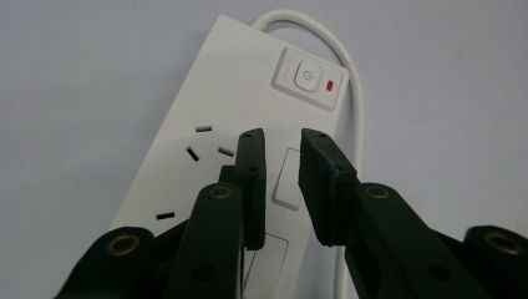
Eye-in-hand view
The power switch at (309, 71) measures 1.3 centimetres across.
The picture puts the white power strip at a depth of 14.7 centimetres.
Judging by eye, the power switch at (309, 71) is 15.3 centimetres from the camera.
